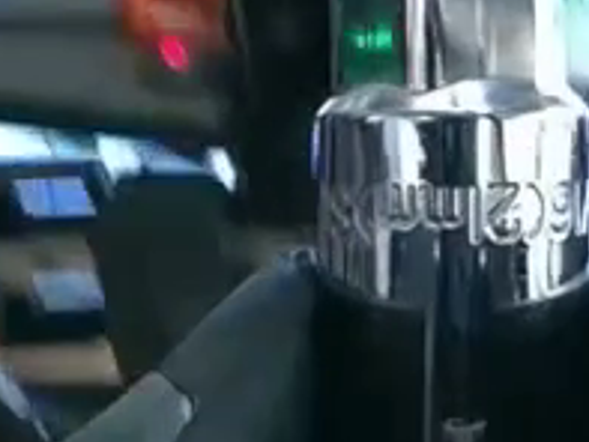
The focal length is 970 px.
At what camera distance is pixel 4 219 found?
0.765ft

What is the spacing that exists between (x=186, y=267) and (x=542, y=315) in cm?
13.9

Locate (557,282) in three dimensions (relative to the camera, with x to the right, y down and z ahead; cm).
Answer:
(2.3, 0.5, 8.6)

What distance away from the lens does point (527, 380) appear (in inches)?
3.36

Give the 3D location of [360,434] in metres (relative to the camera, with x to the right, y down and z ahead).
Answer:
(0.006, 0.019, 0.089)

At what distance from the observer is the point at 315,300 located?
91 millimetres

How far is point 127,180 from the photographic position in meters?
0.229

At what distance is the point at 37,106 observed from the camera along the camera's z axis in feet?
2.978

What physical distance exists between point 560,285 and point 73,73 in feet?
3.017

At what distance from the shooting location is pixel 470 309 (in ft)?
0.275

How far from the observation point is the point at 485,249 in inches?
3.29

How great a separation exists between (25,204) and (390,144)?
0.164m

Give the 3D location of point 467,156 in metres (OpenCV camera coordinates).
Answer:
(0.015, -0.006, 0.083)

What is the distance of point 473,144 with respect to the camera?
8.2cm

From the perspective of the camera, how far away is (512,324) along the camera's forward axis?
8.4 cm
